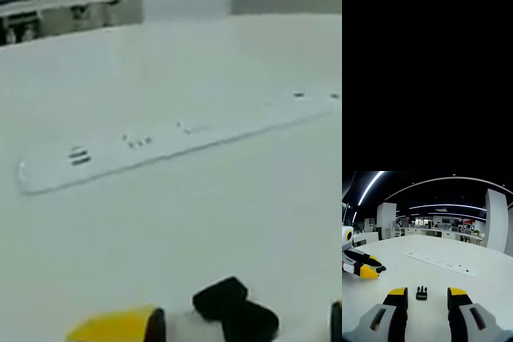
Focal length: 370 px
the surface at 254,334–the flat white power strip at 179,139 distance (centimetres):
17
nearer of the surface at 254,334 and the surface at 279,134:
surface at 254,334
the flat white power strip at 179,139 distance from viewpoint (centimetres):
27
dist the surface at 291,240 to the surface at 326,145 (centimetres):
11
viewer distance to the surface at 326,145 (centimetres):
25
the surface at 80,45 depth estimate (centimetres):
61
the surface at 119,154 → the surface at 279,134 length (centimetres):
12
